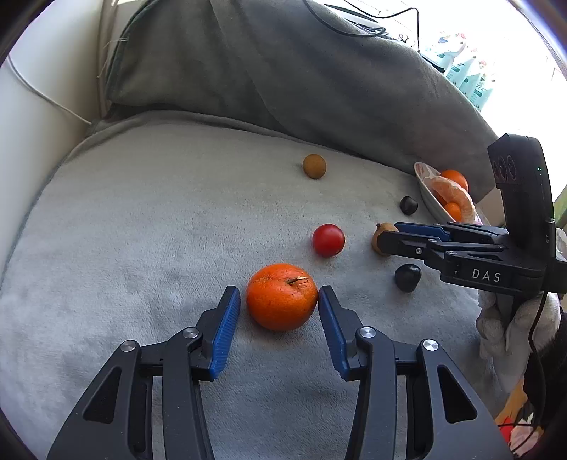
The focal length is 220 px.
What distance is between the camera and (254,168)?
20.9 centimetres

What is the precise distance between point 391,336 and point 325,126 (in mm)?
256

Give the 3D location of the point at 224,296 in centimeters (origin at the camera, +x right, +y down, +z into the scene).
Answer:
(-2.8, 3.1, 10.6)

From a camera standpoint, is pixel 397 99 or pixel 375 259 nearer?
pixel 375 259

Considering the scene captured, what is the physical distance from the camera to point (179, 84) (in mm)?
195

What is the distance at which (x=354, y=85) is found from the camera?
203 mm

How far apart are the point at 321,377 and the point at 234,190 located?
157mm

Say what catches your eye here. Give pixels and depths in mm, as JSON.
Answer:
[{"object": "orange mandarin", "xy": [281, 297], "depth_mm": 106}]

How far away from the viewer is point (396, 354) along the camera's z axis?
0.211ft

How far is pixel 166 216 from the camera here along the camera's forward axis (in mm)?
147

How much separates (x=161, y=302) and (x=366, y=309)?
138 mm

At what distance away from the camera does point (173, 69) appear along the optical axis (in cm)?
17.8

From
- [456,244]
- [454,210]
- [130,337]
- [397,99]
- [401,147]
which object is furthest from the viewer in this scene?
[401,147]

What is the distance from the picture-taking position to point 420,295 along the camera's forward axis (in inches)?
6.48

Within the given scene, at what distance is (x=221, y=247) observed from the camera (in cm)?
14.5

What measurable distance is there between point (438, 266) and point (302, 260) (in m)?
0.10

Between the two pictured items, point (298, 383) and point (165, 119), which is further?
point (165, 119)

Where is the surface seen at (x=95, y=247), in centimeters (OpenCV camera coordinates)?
(-12.9, 0.8, 11.2)
